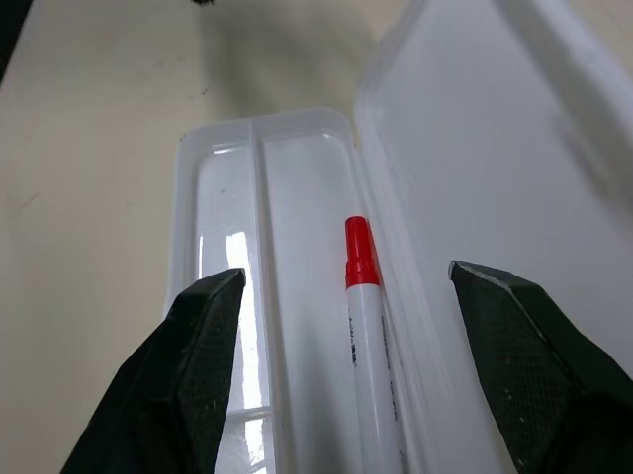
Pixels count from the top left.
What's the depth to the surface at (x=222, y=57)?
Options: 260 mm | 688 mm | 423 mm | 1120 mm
260 mm
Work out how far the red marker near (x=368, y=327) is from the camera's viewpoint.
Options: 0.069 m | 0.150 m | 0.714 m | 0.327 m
0.150 m
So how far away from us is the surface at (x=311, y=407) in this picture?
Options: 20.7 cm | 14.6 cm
14.6 cm
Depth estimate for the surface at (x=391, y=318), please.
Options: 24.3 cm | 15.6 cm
15.6 cm
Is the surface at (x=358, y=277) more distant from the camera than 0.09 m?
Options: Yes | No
Yes
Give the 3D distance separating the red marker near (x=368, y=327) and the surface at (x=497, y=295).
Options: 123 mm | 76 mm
76 mm
